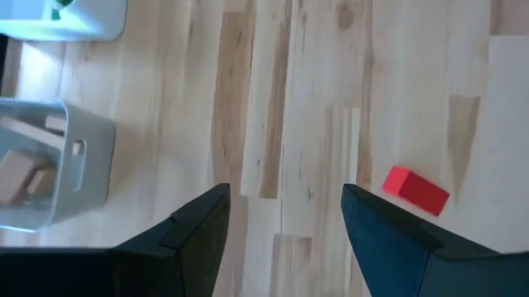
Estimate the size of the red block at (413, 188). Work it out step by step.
Physical size ≈ 6.6 cm
Opposite edges: (388, 176), (444, 203)
Size in the image = √((444 − 388)² + (203 − 176)²) = 62 px
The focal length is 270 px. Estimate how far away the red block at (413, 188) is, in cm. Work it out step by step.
Depth = focal length × physical size / size in the image = 270 × 6.6 / 62 = 28.7 cm
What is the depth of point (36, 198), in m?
0.353
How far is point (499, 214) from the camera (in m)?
0.282
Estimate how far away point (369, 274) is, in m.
0.086
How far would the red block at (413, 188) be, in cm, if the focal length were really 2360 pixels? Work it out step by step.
Depth = focal length × physical size / size in the image = 2360 × 6.6 / 62 = 251.2 cm
